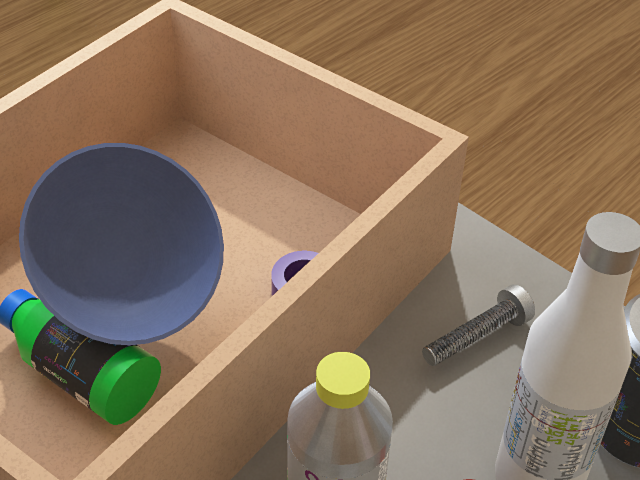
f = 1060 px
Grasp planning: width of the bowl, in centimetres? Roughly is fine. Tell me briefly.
Somewhere near 14 centimetres.
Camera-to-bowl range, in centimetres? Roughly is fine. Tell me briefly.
Looks like 76 centimetres.
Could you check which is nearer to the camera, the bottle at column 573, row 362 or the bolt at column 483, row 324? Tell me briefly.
The bottle is nearer the lens.
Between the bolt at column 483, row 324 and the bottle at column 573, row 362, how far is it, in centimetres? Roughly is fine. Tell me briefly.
19 centimetres
